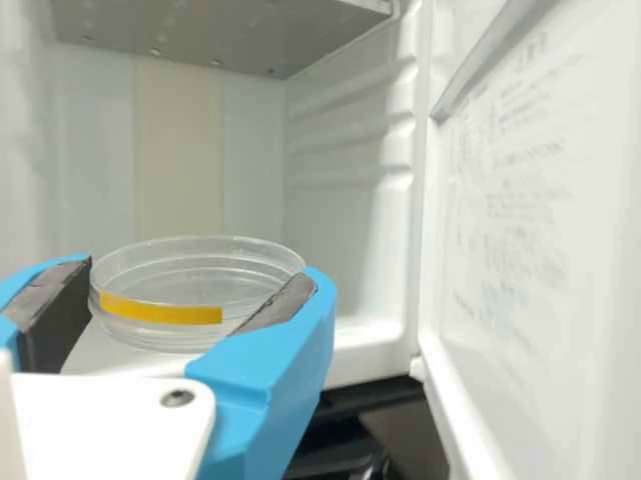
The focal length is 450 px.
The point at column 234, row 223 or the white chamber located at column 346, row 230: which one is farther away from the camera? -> the point at column 234, row 223
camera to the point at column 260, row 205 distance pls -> 57.6 cm
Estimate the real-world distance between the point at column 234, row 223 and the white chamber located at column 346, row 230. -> 17.4 cm
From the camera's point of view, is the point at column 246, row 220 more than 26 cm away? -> yep
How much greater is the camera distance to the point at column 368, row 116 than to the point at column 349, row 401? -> 6.0 cm
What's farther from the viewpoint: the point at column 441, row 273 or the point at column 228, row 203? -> the point at column 228, row 203
